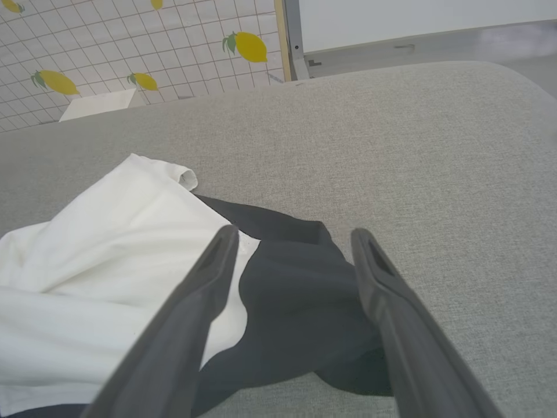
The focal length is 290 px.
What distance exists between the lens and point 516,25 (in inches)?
40.52

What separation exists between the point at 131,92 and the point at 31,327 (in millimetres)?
865

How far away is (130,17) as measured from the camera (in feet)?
2.38

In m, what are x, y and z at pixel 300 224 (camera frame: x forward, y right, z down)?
(0.243, 0.020, 0.013)

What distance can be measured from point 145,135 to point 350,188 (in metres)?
0.26

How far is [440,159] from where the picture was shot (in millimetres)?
275

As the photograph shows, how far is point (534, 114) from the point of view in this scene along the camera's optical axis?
30.4 centimetres

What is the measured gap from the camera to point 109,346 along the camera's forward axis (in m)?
0.18

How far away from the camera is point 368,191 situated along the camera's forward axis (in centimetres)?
26.0

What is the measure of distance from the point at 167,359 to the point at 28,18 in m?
1.03

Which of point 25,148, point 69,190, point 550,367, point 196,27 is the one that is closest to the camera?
point 550,367

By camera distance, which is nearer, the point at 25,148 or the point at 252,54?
the point at 25,148

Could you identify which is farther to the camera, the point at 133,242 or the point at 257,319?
the point at 133,242

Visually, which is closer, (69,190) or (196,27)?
(69,190)

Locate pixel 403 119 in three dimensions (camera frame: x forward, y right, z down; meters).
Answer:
(0.314, 0.140, -0.100)

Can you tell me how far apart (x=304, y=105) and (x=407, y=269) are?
232 mm

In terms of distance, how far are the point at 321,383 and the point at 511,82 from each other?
412 mm

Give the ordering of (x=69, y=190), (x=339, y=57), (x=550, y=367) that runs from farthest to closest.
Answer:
(x=339, y=57)
(x=69, y=190)
(x=550, y=367)

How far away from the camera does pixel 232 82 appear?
88.3 centimetres

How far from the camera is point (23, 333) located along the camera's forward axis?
178 mm

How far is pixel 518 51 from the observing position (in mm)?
987

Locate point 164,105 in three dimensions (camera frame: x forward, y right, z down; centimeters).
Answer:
(40.4, -15.9, -14.6)

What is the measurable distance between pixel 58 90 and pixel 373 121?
3.258 ft
